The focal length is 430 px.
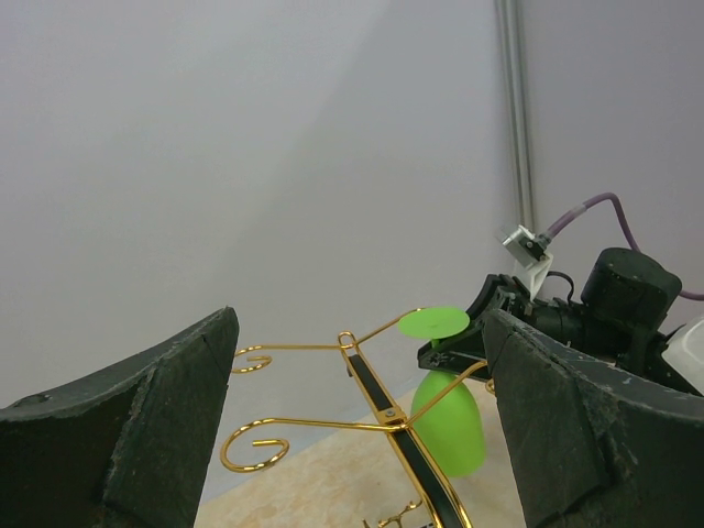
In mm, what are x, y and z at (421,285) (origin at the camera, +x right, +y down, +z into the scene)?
(125, 41, 839)

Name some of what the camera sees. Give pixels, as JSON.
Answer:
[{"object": "glass bowl", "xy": [449, 424]}]

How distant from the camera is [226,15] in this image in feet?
1.930

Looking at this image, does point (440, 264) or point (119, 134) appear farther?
point (440, 264)

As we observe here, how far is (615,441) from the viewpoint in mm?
72

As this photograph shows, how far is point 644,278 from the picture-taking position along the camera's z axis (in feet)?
1.227

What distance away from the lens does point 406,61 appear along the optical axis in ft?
2.434

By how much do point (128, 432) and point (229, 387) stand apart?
2.115ft

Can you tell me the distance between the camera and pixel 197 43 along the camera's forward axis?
1.894 feet

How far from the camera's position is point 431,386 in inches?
18.15

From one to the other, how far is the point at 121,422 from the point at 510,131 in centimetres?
92.7

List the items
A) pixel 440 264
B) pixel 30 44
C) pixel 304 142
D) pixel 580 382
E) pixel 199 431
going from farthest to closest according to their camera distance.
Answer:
pixel 440 264, pixel 304 142, pixel 30 44, pixel 199 431, pixel 580 382

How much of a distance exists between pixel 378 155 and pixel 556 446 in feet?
2.269

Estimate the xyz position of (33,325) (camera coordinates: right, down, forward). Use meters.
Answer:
(-0.412, 0.077, 0.540)

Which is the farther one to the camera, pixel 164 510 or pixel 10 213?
pixel 10 213

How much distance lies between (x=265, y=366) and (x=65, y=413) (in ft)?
2.191

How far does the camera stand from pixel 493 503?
554 millimetres

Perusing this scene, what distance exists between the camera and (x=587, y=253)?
32.88 inches
